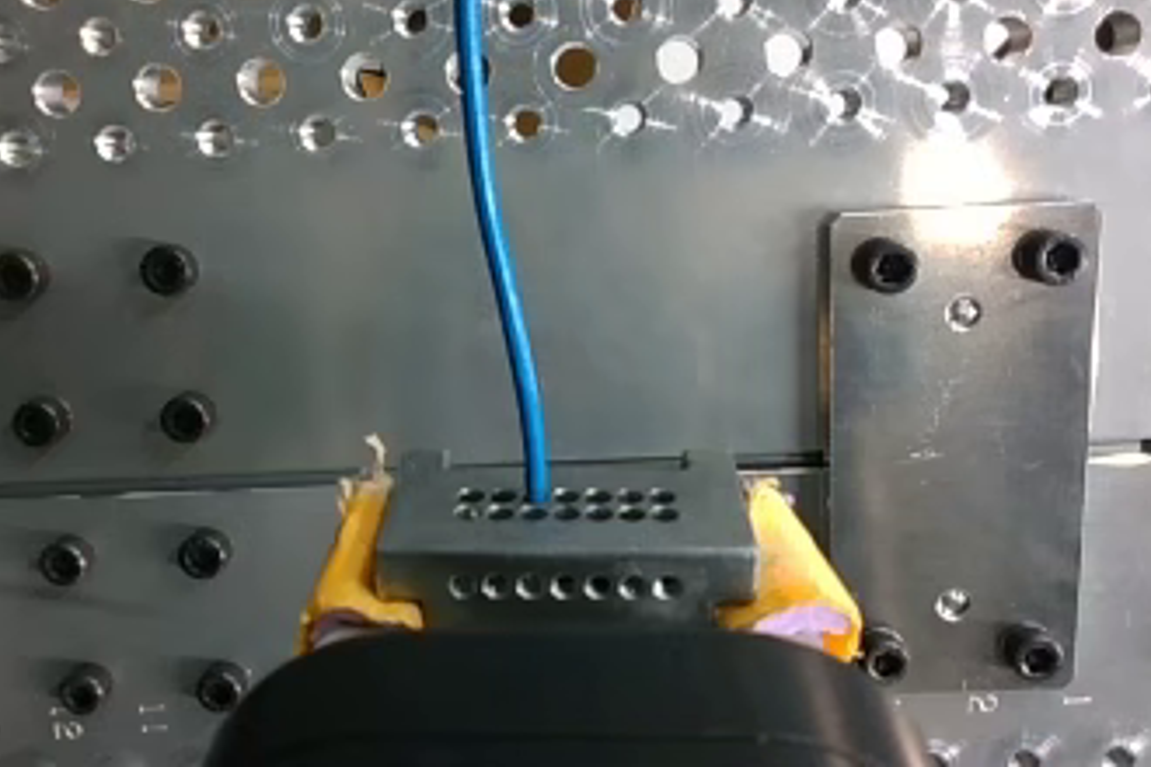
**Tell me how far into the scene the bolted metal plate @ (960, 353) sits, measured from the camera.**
About 20.5 centimetres.

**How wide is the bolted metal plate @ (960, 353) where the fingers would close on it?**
About 5.0 centimetres.

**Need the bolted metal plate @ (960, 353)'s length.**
About 9.8 centimetres.

